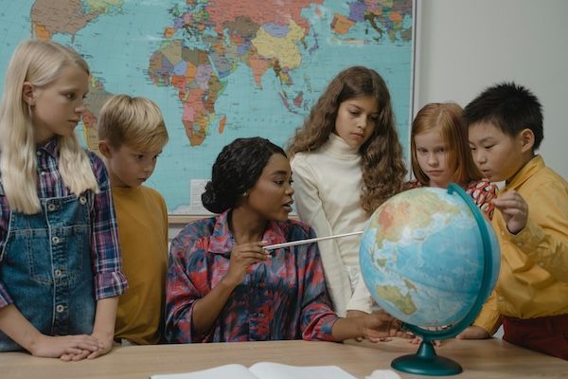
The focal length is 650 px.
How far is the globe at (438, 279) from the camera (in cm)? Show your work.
Opposite edges: (429, 187), (429, 376)
Real size ≈ 39.2 cm
Size in the image = 376 − 187 = 189 px
Depth = focal length × real size ÷ size in the image = 650 × 39.2 ÷ 189 = 134.8 cm
